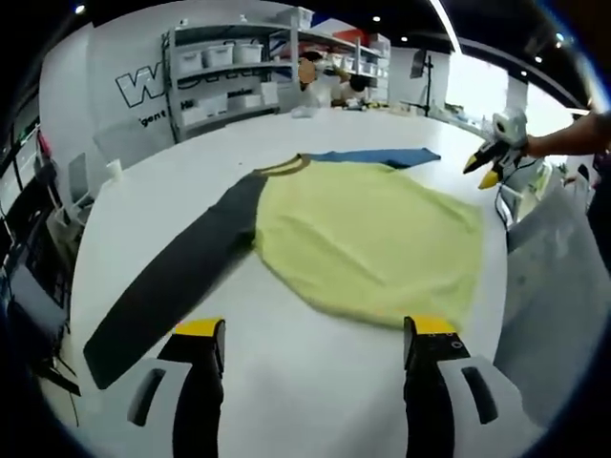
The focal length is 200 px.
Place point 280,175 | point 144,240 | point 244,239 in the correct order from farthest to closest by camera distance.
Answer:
point 280,175 > point 144,240 > point 244,239

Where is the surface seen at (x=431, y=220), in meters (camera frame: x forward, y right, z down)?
(0.283, 0.194, -0.011)

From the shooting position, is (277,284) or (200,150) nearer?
(277,284)

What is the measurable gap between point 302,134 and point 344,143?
178 millimetres

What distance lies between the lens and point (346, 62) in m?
2.566

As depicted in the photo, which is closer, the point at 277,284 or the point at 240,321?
the point at 240,321

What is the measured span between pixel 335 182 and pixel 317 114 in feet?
2.991

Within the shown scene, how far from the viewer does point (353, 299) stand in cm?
18.9

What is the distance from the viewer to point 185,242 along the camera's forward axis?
0.250 metres

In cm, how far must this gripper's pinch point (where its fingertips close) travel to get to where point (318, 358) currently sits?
6.4

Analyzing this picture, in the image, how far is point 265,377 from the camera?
0.432ft

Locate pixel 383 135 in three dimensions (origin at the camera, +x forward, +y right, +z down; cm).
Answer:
(68.4, 28.3, -35.3)

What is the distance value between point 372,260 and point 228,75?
294.2 cm

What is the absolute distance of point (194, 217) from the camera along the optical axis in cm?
30.1

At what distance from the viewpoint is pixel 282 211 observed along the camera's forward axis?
29.9 cm

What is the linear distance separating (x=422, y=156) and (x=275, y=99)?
226.7 cm

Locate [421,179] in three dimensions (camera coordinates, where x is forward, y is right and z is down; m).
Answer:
(0.400, 0.253, -0.109)

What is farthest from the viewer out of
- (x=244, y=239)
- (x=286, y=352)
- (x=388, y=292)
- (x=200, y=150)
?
(x=200, y=150)

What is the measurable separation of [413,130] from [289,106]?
1.307 metres

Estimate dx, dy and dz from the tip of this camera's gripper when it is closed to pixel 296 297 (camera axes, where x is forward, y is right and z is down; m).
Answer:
(0.070, -0.011, 0.019)

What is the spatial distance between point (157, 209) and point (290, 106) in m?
1.783

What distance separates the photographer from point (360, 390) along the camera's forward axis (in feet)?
0.397

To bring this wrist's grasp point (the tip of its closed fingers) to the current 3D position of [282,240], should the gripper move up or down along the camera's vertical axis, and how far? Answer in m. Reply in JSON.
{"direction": "up", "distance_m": 0.034}

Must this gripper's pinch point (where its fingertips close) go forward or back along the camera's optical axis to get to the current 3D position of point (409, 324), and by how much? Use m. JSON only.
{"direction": "back", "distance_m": 0.028}

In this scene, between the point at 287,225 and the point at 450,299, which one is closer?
the point at 450,299

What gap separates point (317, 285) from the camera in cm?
20.3

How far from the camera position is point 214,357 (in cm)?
7.0
